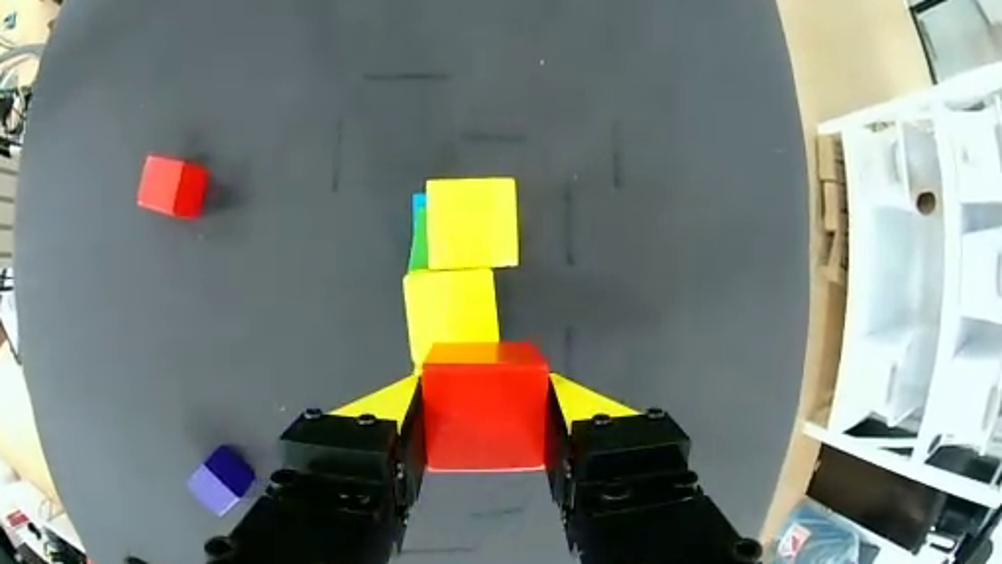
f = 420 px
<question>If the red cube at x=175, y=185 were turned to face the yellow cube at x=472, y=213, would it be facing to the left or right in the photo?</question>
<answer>Right.</answer>
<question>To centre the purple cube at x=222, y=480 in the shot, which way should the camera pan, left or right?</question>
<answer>Left.</answer>
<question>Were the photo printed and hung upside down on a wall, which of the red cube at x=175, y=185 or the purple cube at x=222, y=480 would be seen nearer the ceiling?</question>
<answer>The purple cube.</answer>
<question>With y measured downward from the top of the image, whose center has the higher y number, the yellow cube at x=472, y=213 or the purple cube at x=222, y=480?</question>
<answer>The purple cube.</answer>
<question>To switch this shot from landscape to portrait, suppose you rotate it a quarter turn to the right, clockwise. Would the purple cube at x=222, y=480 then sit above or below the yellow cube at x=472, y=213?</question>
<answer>Above.</answer>
